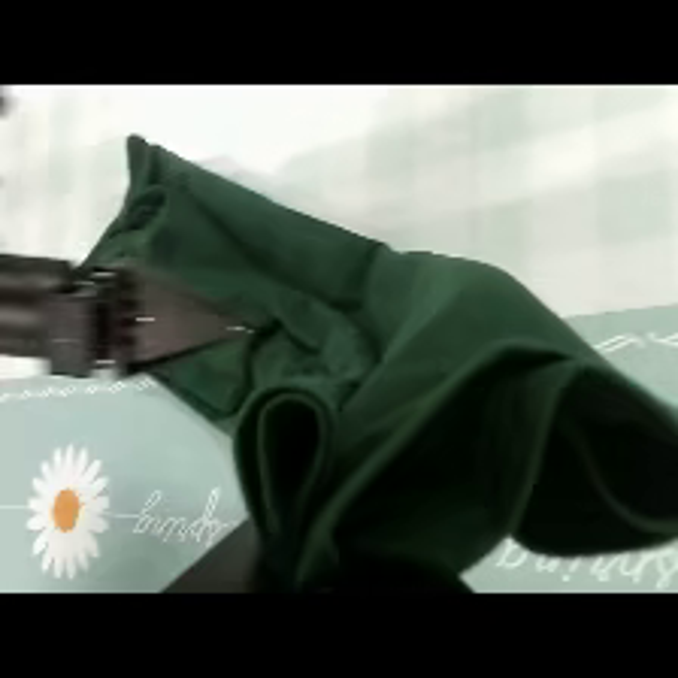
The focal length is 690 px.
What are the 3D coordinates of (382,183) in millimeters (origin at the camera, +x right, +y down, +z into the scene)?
(63, -138, 495)

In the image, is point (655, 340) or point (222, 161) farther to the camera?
point (222, 161)

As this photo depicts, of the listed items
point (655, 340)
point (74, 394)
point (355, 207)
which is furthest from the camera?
point (74, 394)

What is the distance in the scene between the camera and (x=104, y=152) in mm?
693

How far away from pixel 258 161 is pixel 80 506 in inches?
13.43

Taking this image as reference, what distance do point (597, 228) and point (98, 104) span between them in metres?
0.52

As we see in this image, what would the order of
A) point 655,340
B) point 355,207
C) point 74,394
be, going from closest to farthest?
point 655,340 < point 355,207 < point 74,394

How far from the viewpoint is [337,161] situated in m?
0.52

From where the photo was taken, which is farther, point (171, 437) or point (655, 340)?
point (171, 437)

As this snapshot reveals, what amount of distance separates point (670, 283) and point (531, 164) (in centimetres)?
11.4

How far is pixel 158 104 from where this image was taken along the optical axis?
0.66 metres

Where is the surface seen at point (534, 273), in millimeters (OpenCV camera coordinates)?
(146, -63, 423)

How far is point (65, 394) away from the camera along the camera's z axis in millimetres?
664

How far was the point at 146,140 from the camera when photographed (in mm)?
653

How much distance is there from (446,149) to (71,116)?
0.45 metres

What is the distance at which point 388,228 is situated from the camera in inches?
19.17

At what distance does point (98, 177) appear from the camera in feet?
2.27

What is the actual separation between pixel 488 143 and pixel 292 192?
0.515ft

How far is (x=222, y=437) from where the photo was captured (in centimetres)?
54.2

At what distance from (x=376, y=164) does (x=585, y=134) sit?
14.2 cm

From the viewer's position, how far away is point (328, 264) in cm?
50.7

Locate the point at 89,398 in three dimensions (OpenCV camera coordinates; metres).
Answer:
(-0.190, 0.020, 0.642)

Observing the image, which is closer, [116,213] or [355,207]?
[355,207]
